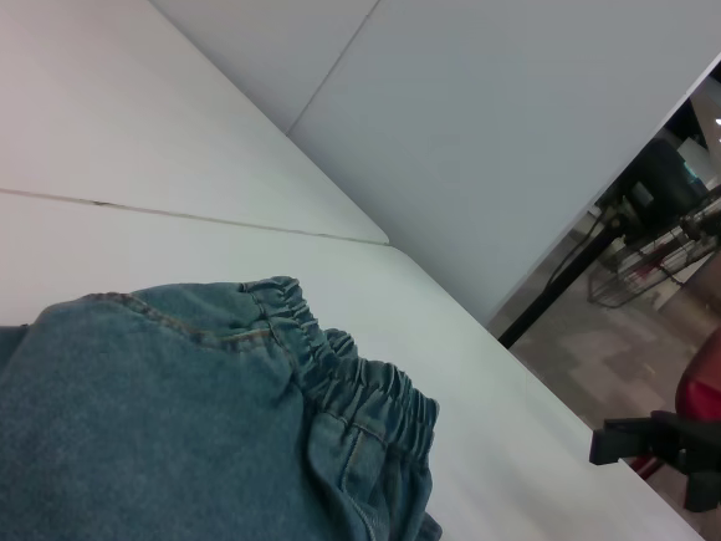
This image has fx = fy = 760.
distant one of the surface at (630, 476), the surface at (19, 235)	The surface at (630, 476).
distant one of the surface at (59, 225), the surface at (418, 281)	The surface at (418, 281).
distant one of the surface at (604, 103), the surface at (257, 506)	The surface at (604, 103).
